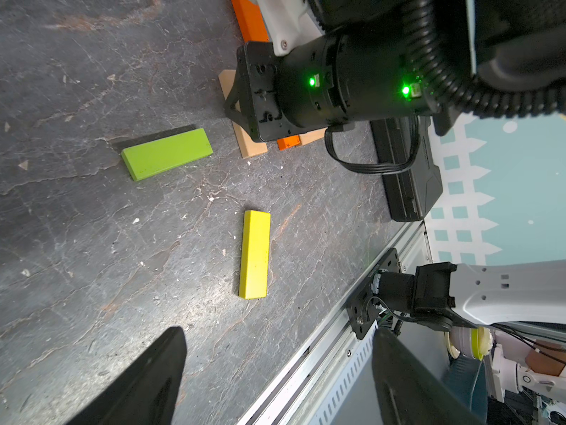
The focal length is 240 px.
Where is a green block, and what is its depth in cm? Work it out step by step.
Position in the image: (151, 157)
Opposite edges: (127, 166), (207, 137)
Apparent size = √((207 - 127)² + (166 - 137)²) = 85 px
Physical size ≈ 7.4 cm
Depth = focal length · physical size / apparent size = 240 · 7.4 / 85 = 20.9 cm
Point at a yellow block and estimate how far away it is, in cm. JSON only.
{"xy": [258, 219], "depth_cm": 26.8}
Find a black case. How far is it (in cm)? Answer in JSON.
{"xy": [414, 190], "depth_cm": 47.4}
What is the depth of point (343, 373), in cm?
36.5
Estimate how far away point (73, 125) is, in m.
0.18
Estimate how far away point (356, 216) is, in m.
0.43
